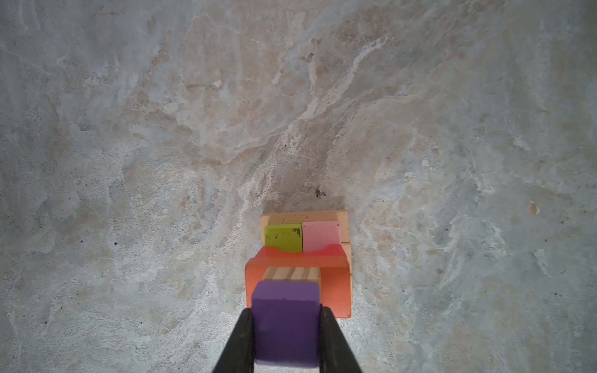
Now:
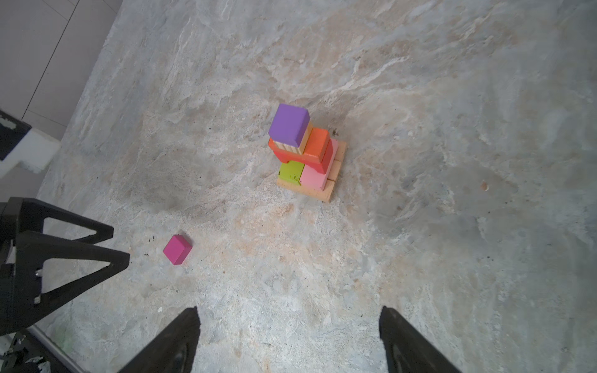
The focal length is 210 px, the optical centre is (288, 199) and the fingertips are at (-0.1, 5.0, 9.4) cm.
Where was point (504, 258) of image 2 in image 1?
[572, 289]
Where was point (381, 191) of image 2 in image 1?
[411, 257]
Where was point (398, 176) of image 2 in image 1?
[426, 229]
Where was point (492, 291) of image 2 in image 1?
[567, 329]
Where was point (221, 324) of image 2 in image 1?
out of view
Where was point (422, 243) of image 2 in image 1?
[479, 304]
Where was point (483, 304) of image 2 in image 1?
[560, 347]
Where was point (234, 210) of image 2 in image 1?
[219, 351]
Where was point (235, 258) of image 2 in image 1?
out of view
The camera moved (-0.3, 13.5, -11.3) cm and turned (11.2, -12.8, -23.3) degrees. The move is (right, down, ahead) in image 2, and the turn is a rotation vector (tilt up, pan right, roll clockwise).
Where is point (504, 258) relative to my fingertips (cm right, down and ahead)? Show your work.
In image 1: (572, 289)
Lens distortion: small
Corrected for the turn = (572, 289) rotated by (-11.2, 12.8, 23.3) degrees = (747, 622)
Parallax in y = 622 − 258 = 364 px
Pixels from centre = 622 − 199 = 423 px
Depth = (focal length × move down − pixels from centre × move ahead) / parallax = (210 × 13.5 − 423 × (-11.3)) / 364 = (2835 − (-4779.9)) / 364 = 7614.9 / 364 = 20.9 cm
Right of the camera ≈ 21.7 cm
Down from the camera ≈ 5.4 cm
From the fingertips = (right, down, depth) − fingertips = (21.7, 5.4, 20.9) − (-0.1, 5.0, 9.4) = (21.8, 0.4, 11.5) cm
Would closing now pinch that exact spot? no
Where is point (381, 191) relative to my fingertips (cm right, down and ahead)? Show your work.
In image 1: (411, 257)
Lens distortion: small
Corrected for the turn = (411, 257) rotated by (-11.2, 12.8, 23.3) degrees = (448, 389)
Parallax in y = 389 − 191 = 198 px
Pixels from centre = 389 − 199 = 190 px
Depth = (focal length × move down − pixels from centre × move ahead) / parallax = (210 × 13.5 − 190 × (-11.3)) / 198 = (2835 − (-2147)) / 198 = 4982 / 198 = 25.2 cm
Right of the camera = (x − centre x) × depth / focal length = (381 − 288) × 25.2 / 210 = 11.2 cm
Down from the camera = (y − centre y) × depth / focal length = (191 − 199) × 25.2 / 210 = -1.0 cm
From the fingertips = (right, down, depth) − fingertips = (11.2, -1.0, 25.2) − (-0.1, 5.0, 9.4) = (11.3, -6.0, 15.8) cm
Would closing now pinch that exact spot? no
